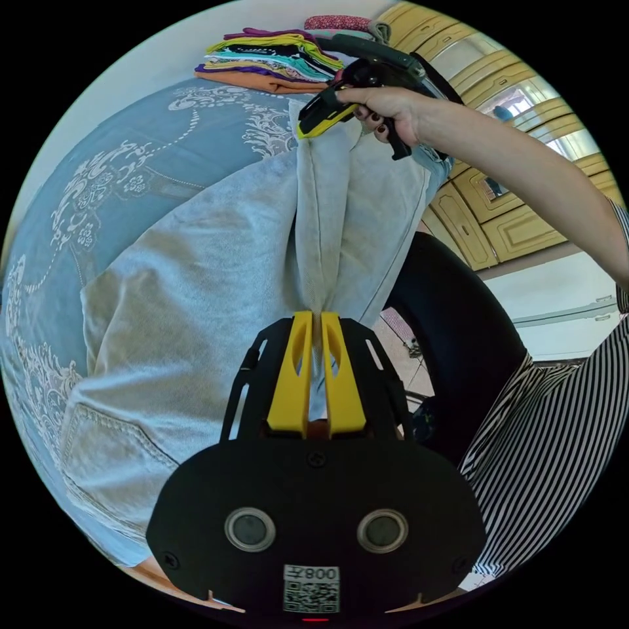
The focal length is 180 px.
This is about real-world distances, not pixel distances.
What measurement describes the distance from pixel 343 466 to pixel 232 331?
114mm

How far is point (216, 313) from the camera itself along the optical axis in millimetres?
123

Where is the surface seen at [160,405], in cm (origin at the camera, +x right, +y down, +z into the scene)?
(-11.9, 6.4, 10.0)

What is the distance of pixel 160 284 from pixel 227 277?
55 millimetres

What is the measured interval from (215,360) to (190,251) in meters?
0.085

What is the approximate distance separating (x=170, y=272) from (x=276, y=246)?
3.30 inches

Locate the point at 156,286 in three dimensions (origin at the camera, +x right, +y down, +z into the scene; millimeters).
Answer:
(-123, -26, 108)

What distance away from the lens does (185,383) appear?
11.1 centimetres

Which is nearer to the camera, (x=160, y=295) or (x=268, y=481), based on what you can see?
(x=268, y=481)

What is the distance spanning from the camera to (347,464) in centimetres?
4.6

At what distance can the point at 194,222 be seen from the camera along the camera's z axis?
0.383 feet

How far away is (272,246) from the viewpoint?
13.1cm

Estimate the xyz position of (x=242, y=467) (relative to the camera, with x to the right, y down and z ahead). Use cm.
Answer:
(-2.3, 4.5, 4.3)

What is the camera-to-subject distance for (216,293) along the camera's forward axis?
12.2cm

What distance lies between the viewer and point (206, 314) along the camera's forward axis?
0.121 m

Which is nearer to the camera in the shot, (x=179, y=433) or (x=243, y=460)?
(x=243, y=460)

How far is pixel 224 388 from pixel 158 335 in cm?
6.4

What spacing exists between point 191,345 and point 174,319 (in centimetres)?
2.4

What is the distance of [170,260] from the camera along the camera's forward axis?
107 millimetres

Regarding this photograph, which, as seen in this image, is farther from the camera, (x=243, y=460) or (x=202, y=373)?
(x=202, y=373)

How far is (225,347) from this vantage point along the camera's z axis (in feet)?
0.410
